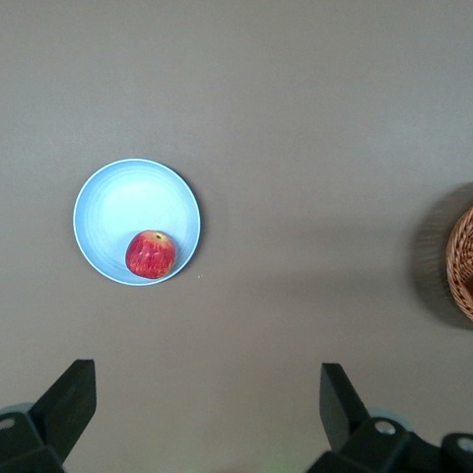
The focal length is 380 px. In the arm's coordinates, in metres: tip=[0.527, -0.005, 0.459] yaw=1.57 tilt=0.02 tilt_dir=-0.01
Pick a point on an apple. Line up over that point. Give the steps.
Apple: pixel (149, 258)
Going straight down, the gripper lands at: (226, 247)
Offset right in the picture ~ -0.113 m
Offset up in the picture ~ -0.005 m
Picture right, in the arm's axes = (cos(yaw), sin(yaw)) = (cos(1.57), sin(1.57)) = (0.001, 1.000)
Picture up, in the arm's axes = (-sin(yaw), cos(yaw)) = (-1.000, 0.001)
Move = offset right * picture right + offset up * picture up = -0.113 * (0.001, 1.000) + (-0.005) * (-1.000, 0.001) = (0.005, -0.113) m
Target = tip + move = (0.527, -0.005) + (0.005, -0.113) = (0.532, -0.118) m
Distance to move = sqrt(0.005**2 + (-0.113)**2) = 0.113 m
Lined up before the move (within 0.02 m)? 0.113 >= 0.02, so no
